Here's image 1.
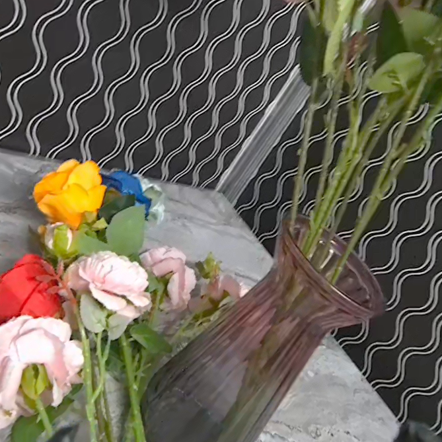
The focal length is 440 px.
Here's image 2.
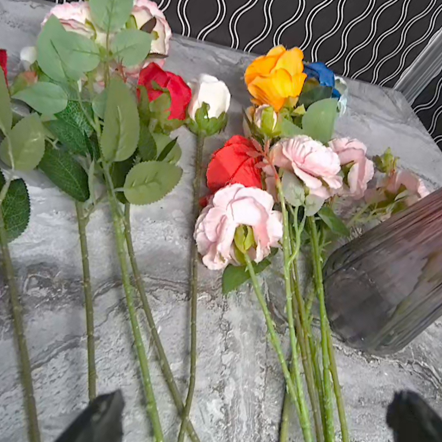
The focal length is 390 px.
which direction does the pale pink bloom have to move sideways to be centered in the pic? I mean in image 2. Left.
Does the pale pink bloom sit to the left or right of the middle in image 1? Left.
